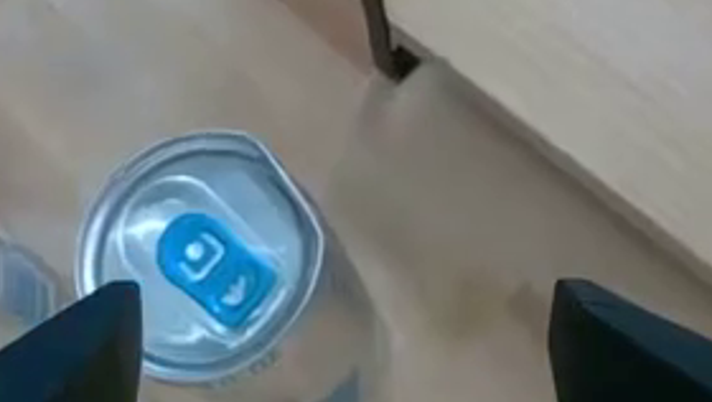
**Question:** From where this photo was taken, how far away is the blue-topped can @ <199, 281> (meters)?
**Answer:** ~0.163 meters

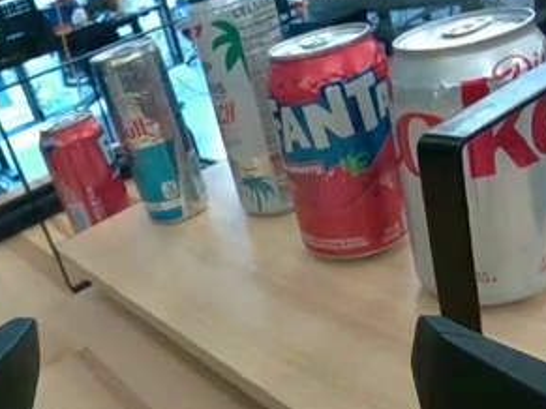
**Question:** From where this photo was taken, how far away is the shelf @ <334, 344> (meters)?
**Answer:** ~0.305 meters

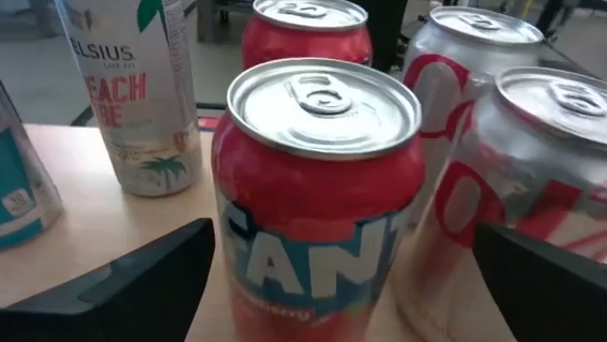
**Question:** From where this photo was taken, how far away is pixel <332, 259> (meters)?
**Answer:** ~0.097 meters

